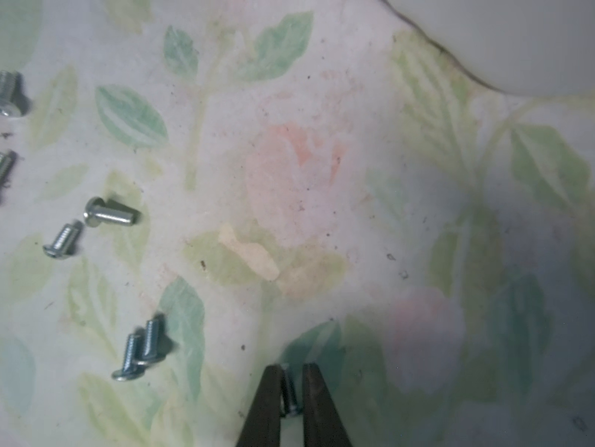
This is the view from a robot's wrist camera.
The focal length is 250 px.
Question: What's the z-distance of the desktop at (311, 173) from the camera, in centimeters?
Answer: 10.4cm

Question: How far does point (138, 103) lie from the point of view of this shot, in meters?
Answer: 0.105m

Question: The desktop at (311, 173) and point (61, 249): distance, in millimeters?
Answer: 108mm

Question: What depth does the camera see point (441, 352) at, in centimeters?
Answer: 10.2cm

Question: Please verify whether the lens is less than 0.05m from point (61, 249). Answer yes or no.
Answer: no

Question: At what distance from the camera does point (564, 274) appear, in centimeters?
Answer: 10.2cm

